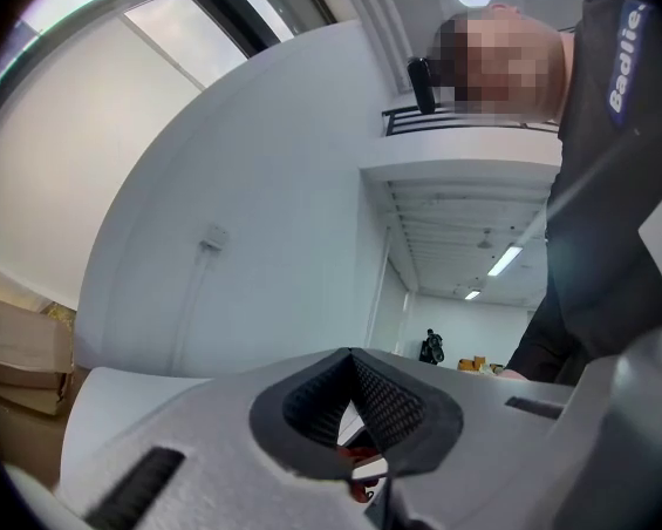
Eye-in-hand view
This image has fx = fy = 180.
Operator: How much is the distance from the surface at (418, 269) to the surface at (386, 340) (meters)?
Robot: ~1.71 meters
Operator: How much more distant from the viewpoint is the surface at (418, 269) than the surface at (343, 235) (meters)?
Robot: ~2.21 meters
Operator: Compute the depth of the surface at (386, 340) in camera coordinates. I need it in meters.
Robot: ~3.35 meters
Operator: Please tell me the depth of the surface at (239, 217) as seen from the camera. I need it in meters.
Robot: ~0.69 meters
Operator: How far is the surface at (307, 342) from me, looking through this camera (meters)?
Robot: ~1.10 meters
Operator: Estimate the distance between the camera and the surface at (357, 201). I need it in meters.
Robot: ~1.57 meters
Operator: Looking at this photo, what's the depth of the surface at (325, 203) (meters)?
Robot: ~1.17 meters
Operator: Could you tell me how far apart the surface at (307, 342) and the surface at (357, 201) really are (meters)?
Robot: ~1.26 meters
